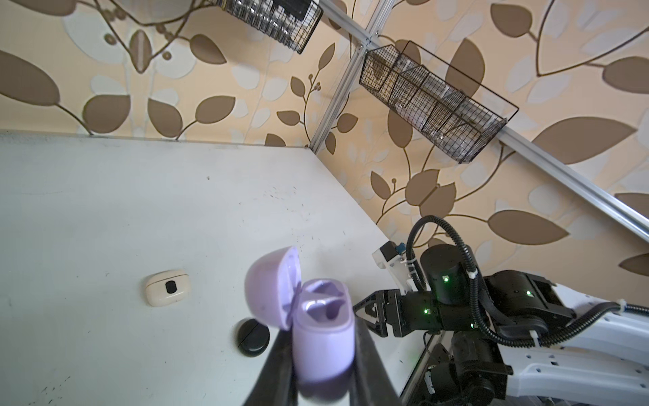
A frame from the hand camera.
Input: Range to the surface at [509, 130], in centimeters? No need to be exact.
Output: I'd estimate 55 centimeters.
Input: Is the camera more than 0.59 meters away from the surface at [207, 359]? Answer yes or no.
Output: No.
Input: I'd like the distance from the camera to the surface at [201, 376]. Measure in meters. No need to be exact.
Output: Its depth is about 0.30 meters.
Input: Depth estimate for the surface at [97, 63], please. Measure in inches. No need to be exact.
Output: The camera is 17 inches from the surface at [97, 63].
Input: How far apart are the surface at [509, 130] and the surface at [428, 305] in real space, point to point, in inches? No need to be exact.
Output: My estimate is 19 inches.
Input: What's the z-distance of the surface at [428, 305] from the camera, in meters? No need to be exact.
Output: Around 0.36 meters.
